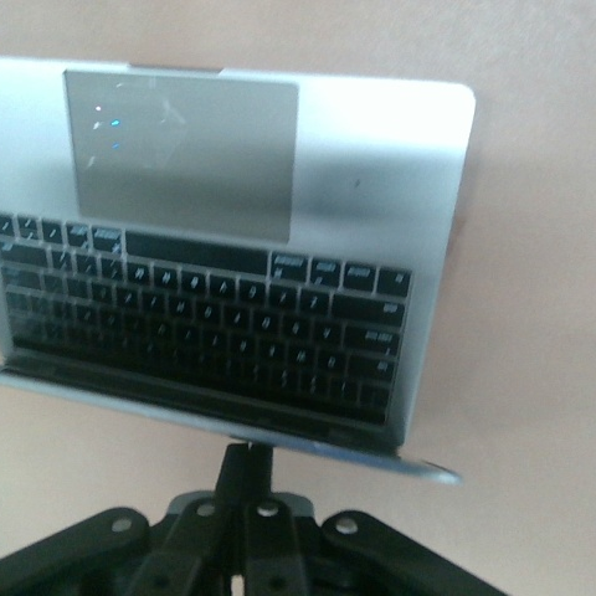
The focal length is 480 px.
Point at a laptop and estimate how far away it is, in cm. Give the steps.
Position in the image: (212, 245)
Endpoints: (189, 424), (209, 69)
Apparent size = √((209 - 189)² + (424 - 69)²) = 356 px
Physical size ≈ 20.8 cm
Distance = focal length × physical size / apparent size = 480 × 20.8 / 356 = 28.0 cm
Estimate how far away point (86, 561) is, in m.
0.097
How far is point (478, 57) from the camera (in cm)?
21.8
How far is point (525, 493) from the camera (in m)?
0.296
